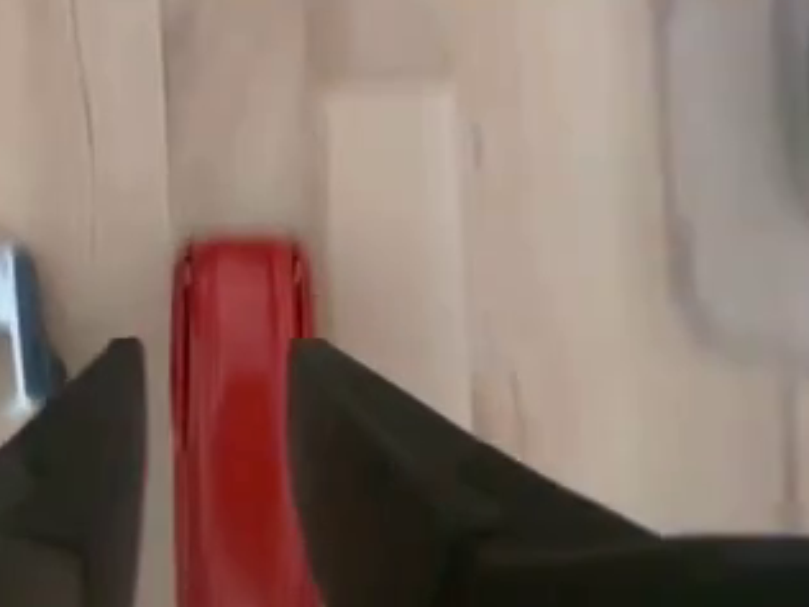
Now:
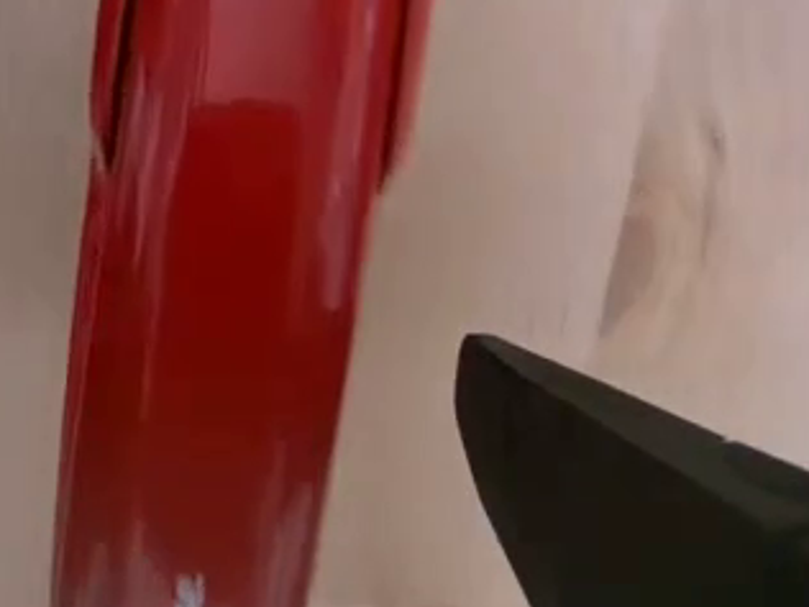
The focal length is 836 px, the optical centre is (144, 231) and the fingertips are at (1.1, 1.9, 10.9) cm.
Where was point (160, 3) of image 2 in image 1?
[198, 365]
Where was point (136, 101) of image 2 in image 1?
[193, 415]
